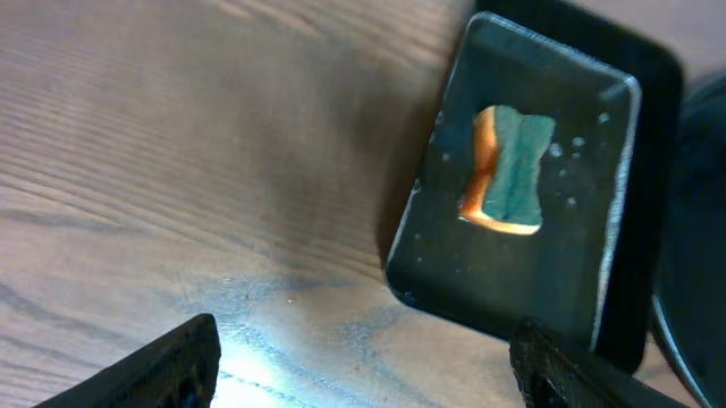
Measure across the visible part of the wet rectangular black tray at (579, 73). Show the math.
Physical size ≈ 18.0 cm
Edge pixels: (430, 143), (663, 205)
Size in pixels = √((663 − 430)² + (205 − 143)²) = 241 px
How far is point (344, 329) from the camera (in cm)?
25.4
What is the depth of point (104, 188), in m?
0.247
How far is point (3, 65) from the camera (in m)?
0.253
